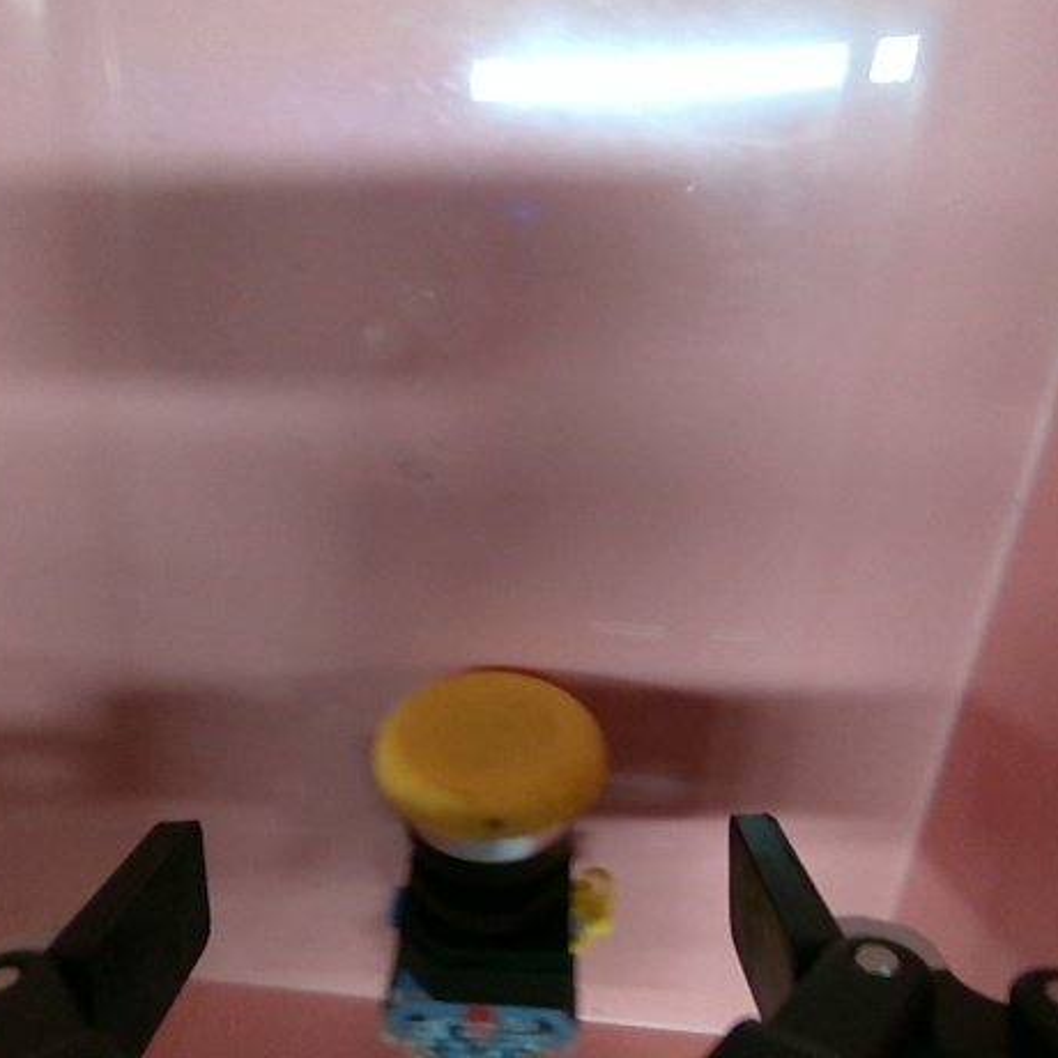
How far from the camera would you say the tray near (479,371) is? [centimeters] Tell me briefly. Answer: From where the picture was taken, the tray near (479,371) is about 14.9 centimeters away.
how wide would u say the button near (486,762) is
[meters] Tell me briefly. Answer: To grasp the button near (486,762), the gripper must open about 0.041 meters.
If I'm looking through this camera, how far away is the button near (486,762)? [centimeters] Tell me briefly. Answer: The button near (486,762) sits 15.3 centimeters from the camera.
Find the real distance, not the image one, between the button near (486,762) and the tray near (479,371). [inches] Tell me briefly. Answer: Straight-line distance, the button near (486,762) to the tray near (479,371): 2.6 inches.
